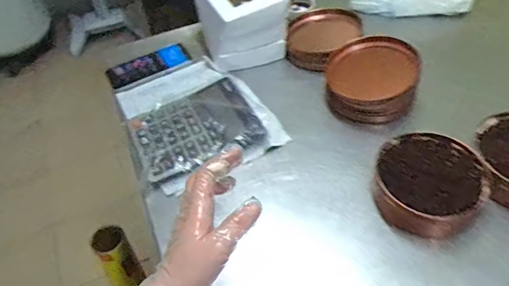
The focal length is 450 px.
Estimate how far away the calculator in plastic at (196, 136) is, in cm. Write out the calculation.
Edge pixels: (137, 154), (252, 108)
Physical size ≈ 20.3 cm
Apparent size = √((252 - 137)² + (154 - 108)²) = 124 px
Distance from the camera = focal length × physical size / apparent size = 450 × 20.3 / 124 = 73.7 cm
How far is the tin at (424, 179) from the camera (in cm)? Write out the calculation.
Edge pixels: (371, 185), (490, 185)
Physical size ≈ 17.0 cm
Apparent size = 490 - 371 = 119 px
Distance from the camera = focal length × physical size / apparent size = 450 × 17.0 / 119 = 64.3 cm
